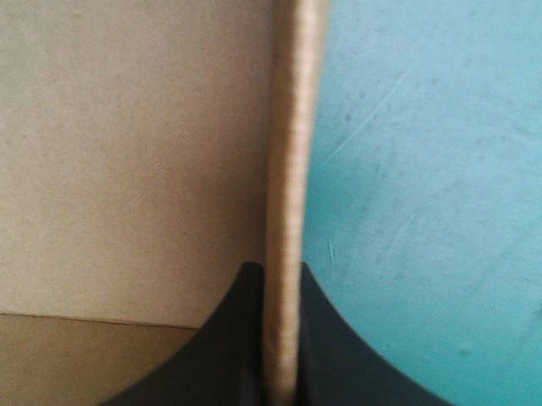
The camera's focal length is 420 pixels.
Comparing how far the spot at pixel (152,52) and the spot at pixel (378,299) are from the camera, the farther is the spot at pixel (378,299).
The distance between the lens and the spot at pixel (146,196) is 0.160 metres.
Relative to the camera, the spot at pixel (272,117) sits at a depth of 0.151 metres.
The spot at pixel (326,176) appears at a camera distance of 0.162 metres.
